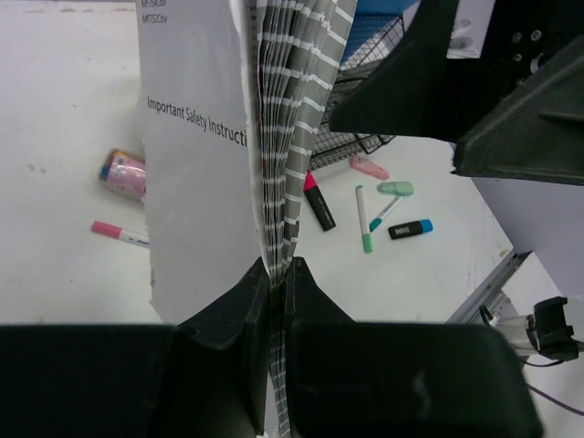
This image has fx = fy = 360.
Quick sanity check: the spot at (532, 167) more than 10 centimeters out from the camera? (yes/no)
Yes
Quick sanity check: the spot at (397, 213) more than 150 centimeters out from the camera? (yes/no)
No
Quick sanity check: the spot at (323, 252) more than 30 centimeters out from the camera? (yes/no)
Yes
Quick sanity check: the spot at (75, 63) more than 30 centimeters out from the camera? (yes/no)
Yes
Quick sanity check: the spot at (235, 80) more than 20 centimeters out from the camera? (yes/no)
No
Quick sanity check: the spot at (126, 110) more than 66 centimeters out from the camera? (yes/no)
No
